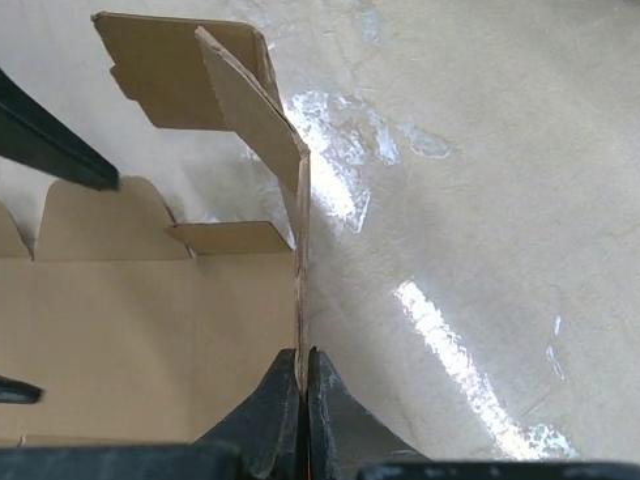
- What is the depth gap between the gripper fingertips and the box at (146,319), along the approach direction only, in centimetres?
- 9.3 centimetres
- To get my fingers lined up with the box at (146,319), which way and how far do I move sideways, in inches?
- 3.5 inches left
